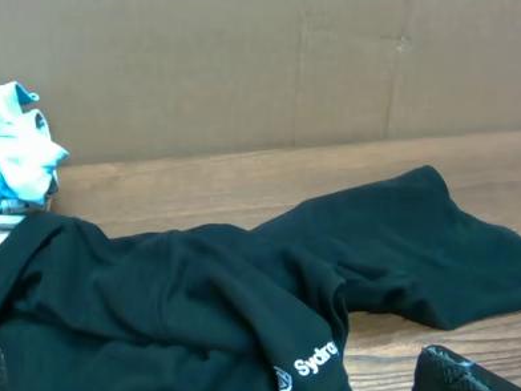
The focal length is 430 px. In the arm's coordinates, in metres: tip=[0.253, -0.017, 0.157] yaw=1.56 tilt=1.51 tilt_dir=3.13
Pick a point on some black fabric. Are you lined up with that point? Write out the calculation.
Black fabric: pixel (149, 326)
Where the gripper would land if lowered straight down: below the picture
Offset right in the picture ~ -0.047 m
Offset up in the picture ~ 0.161 m
Picture right, in the arm's axes = (cos(yaw), sin(yaw)) = (cos(1.56), sin(1.56)) = (0.011, 1.000)
Picture up, in the arm's axes = (-sin(yaw), cos(yaw)) = (-1.000, 0.011)
Move = offset right * picture right + offset up * picture up = -0.047 * (0.011, 1.000) + 0.161 * (-1.000, 0.011) = (-0.162, -0.045) m
Target = tip + move = (0.253, -0.017) + (-0.162, -0.045) = (0.091, -0.062) m
Distance to move = sqrt((-0.162)**2 + (-0.045)**2) = 0.168 m
Lined up (within 0.02 m)? 0.168 >= 0.02, so no
